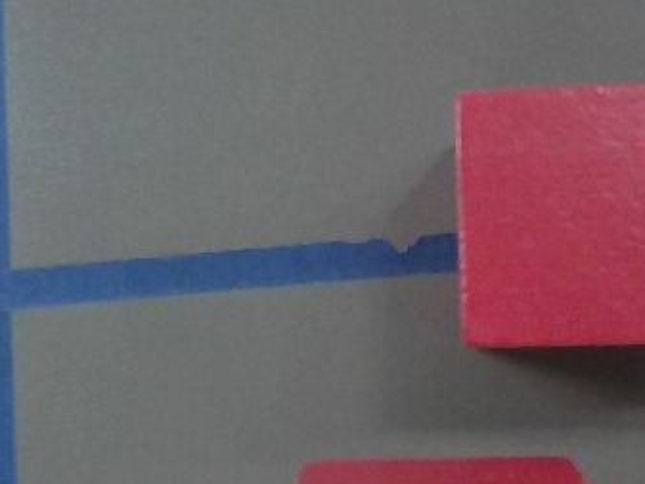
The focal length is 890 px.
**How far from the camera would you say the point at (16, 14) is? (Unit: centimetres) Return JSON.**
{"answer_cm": 23.7}

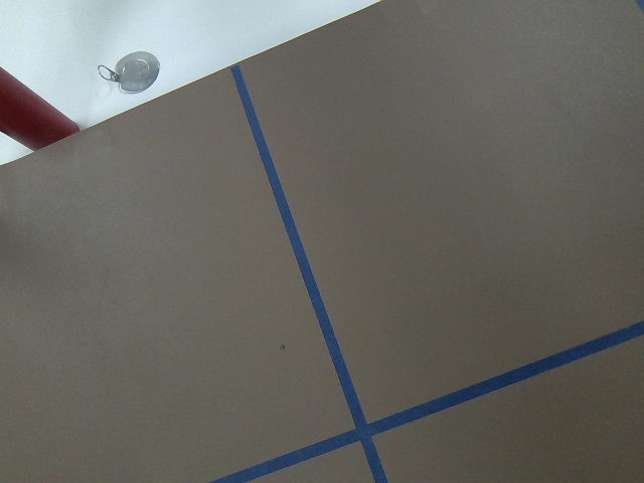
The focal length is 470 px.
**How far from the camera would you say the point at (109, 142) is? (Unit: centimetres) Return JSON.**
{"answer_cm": 52.0}

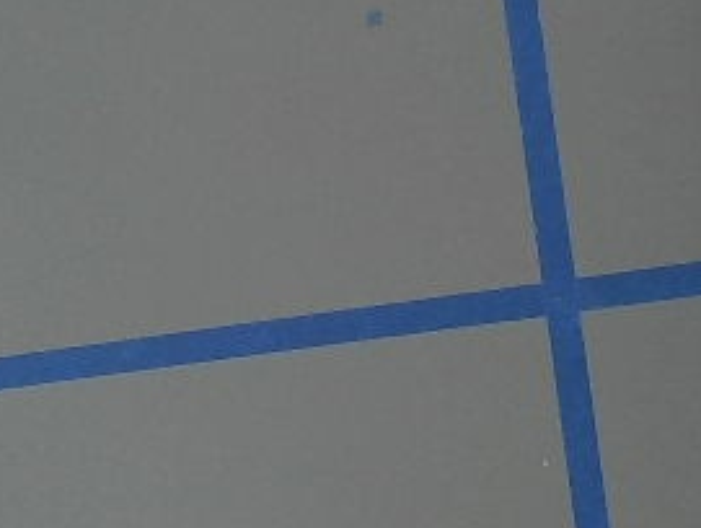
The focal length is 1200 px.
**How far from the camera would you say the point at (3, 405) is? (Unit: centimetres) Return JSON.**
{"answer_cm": 37.6}

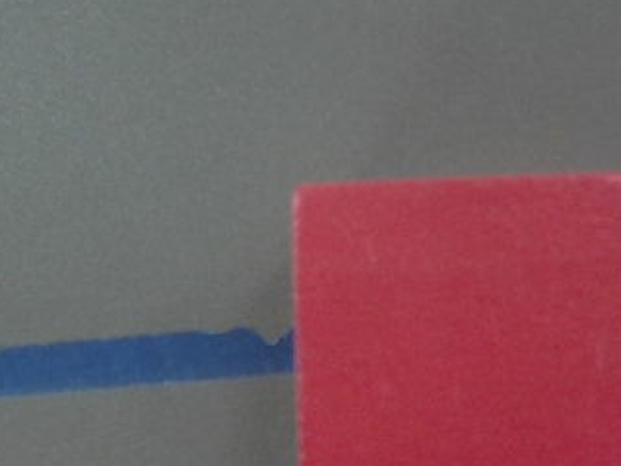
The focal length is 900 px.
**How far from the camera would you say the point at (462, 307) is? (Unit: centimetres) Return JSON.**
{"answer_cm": 13.1}

